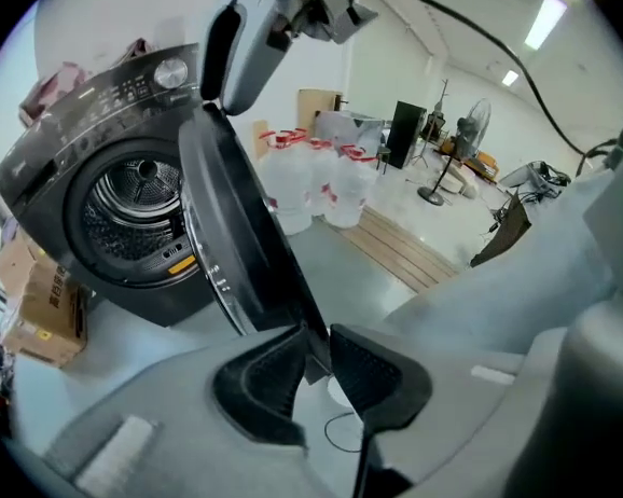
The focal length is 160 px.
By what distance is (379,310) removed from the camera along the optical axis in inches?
28.28

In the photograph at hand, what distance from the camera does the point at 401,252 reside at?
104.3 cm

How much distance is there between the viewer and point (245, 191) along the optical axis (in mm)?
100

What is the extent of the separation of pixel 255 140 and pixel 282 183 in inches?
29.35

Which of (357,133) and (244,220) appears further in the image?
(357,133)

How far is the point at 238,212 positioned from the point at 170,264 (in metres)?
0.56

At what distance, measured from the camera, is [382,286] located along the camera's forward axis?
2.642ft

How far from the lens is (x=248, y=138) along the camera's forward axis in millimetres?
1071

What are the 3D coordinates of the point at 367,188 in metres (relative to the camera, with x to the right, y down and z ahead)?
(0.329, -0.363, 0.899)

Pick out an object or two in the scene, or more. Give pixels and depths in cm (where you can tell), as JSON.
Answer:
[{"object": "door", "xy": [241, 232], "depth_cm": 10.3}, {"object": "open drum", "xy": [134, 210]}]

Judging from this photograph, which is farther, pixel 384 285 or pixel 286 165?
pixel 384 285

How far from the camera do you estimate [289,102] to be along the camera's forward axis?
107.6 cm

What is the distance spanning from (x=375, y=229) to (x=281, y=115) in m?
1.21

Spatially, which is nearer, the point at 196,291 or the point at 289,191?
the point at 196,291

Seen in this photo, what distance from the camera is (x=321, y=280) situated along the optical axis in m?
0.79

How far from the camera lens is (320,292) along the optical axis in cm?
75.7

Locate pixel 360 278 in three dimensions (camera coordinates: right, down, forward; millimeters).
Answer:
(256, 156, 822)

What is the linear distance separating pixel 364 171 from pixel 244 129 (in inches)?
37.46
